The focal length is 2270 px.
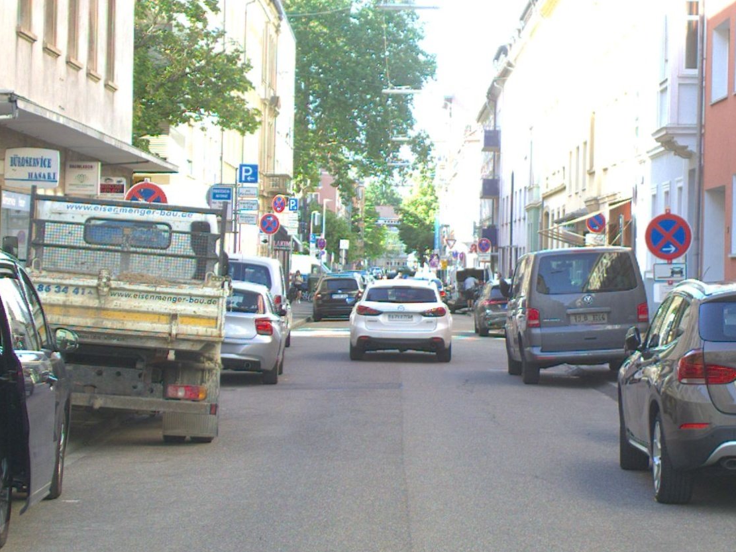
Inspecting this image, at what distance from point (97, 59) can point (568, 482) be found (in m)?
26.1

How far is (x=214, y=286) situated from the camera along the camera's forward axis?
23.2m

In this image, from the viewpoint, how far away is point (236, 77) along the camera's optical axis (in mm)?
59629

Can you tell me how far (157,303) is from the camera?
19214mm

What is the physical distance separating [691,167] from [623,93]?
17.2 meters

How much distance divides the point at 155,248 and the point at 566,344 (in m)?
10.4

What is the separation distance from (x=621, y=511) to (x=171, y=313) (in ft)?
17.8

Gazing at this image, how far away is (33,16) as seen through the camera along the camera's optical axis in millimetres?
35255

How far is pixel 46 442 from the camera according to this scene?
12281mm

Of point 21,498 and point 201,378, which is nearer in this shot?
point 21,498

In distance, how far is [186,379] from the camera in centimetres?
2043

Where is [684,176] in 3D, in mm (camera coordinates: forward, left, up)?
(49892, -6972, 2177)

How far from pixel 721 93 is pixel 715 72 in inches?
18.4

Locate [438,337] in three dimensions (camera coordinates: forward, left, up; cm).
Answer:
(3942, -123, -107)

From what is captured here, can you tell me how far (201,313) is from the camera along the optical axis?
757 inches

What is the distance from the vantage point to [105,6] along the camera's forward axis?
42814mm

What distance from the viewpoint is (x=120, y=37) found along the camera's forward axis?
148 feet

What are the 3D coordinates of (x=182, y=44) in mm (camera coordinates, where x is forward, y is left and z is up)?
(59997, 4884, 6062)

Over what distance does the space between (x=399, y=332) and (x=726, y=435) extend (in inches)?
966
